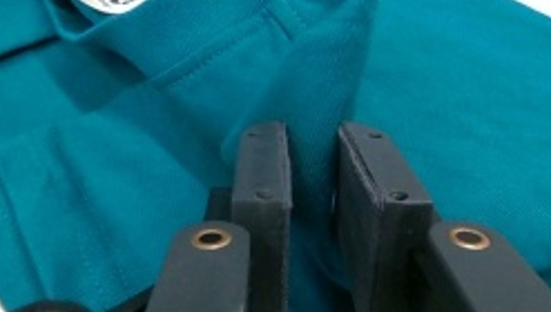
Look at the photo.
Is pixel <266, 295> nearer the camera than pixel <208, 168>, or is it the reverse?
Answer: That's pixel <266, 295>.
the depth at pixel <395, 177>?
Answer: Its depth is about 7.9 cm.
In this picture, how far from the camera is pixel <264, 59>?
Answer: Roughly 12.8 cm from the viewpoint.
How far from the camera would you say pixel <30, 72> is?
Answer: Pixel <30, 72> sits about 16.0 cm away.
What's the length of the vector from pixel <395, 177> to pixel <266, 295>?
Answer: About 2.8 cm apart.
Camera distance of pixel <186, 286>?
Answer: That's 5.9 cm.
From the camera, how far is pixel <250, 65>?
Answer: The depth is 12.9 cm.
how far apart pixel <186, 286> and pixel <264, 59>
Answer: I get 8.1 cm.
